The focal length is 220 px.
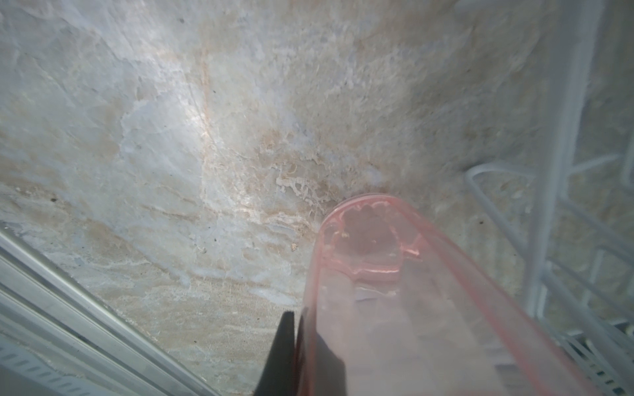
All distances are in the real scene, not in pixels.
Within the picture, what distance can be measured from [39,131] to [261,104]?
108 millimetres

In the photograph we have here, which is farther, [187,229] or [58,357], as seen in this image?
[58,357]

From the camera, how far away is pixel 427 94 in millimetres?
105

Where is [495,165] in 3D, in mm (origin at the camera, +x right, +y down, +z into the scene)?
(108, -17, 123)

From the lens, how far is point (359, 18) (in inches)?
3.55

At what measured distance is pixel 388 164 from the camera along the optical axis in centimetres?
12.1

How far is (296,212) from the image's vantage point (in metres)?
0.134

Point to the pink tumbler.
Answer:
(395, 291)

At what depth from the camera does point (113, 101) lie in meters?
0.102

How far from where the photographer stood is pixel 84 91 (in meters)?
0.100

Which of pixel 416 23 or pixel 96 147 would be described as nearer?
pixel 416 23

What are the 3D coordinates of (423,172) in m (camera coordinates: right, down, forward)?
(0.069, -0.013, 0.124)

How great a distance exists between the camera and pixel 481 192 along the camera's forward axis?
131mm

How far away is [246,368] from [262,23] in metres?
0.263

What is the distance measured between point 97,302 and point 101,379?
11.0cm

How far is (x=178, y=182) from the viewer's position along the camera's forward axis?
0.123m

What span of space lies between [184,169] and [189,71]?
4.5 cm

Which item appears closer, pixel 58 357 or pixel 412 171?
pixel 412 171
